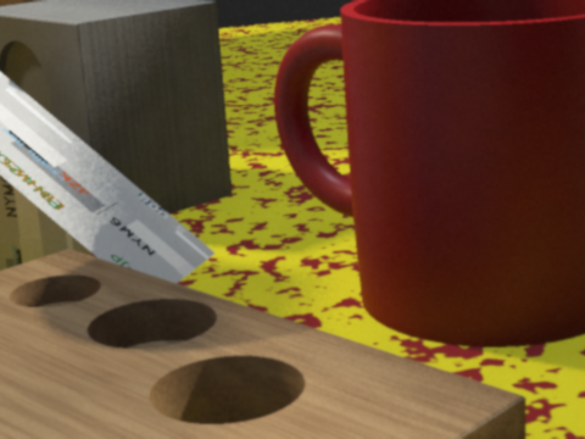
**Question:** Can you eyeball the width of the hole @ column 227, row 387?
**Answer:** 2.9 centimeters

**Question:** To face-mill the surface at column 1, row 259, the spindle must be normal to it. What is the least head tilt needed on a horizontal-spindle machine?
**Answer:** 0 degrees

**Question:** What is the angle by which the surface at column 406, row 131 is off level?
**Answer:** 89 degrees

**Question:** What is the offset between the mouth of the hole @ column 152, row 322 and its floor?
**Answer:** 1.0 centimeters

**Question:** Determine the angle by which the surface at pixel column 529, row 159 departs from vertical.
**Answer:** 1 degree

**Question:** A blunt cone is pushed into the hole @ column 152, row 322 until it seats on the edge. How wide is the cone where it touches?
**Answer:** 2.8 centimeters

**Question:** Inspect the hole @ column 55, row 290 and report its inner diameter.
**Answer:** 2.1 centimeters

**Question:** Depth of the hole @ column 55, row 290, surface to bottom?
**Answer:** 0.7 centimeters

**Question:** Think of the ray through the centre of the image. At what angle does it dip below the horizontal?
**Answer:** 17 degrees

